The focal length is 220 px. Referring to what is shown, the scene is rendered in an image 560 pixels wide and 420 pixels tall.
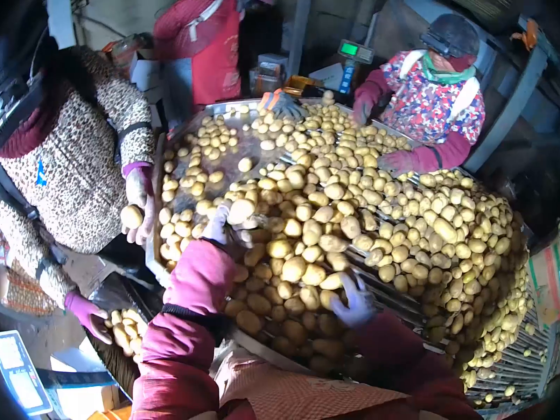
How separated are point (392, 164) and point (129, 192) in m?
0.787

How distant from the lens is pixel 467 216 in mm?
475

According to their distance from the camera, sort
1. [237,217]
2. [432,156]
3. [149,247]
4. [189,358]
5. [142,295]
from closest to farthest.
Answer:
1. [189,358]
2. [237,217]
3. [149,247]
4. [142,295]
5. [432,156]

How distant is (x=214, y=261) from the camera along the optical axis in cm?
32.0

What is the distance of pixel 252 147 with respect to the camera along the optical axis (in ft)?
2.422

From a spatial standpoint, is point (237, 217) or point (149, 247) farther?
point (149, 247)

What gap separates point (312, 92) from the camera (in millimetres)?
1361

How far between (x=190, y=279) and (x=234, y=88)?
1216 millimetres

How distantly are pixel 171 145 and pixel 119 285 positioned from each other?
1.723 feet

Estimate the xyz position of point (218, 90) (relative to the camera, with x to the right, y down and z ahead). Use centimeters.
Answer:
(-34.9, -67.2, 104.5)

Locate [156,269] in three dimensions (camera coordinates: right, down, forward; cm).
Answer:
(-28.2, 13.6, 42.3)

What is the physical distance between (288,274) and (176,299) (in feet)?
0.792

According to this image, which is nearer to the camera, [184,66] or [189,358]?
[189,358]

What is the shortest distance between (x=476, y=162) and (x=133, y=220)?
1.507 meters

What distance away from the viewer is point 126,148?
1.252 feet

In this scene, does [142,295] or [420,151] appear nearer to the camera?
[142,295]

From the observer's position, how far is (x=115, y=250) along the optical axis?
67.9 cm

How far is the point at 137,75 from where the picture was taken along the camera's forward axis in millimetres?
1368

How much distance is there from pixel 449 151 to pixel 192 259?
895mm

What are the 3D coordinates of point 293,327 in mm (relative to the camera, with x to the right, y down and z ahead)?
(28, 248, 405)

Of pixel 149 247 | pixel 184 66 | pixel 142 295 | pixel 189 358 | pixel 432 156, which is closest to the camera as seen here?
pixel 189 358

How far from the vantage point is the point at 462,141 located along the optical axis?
0.576 meters

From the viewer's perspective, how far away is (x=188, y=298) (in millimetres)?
280
